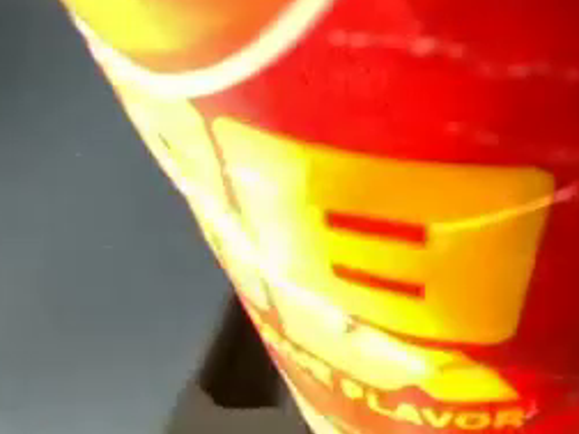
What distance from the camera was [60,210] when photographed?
21.7 cm

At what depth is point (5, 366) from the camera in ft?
0.641

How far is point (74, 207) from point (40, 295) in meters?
0.027

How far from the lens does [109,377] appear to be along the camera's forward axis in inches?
7.51

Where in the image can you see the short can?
(474, 90)

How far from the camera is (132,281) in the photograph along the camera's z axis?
0.203 m

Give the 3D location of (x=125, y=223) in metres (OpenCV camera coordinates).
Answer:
(-0.043, 0.002, 0.212)

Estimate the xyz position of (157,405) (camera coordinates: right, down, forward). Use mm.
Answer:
(-30, 45, 186)

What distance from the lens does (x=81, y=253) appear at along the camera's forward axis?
0.686 ft

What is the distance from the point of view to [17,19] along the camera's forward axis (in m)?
0.258

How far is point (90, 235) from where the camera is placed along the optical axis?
0.695 feet

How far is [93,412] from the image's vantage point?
0.614ft
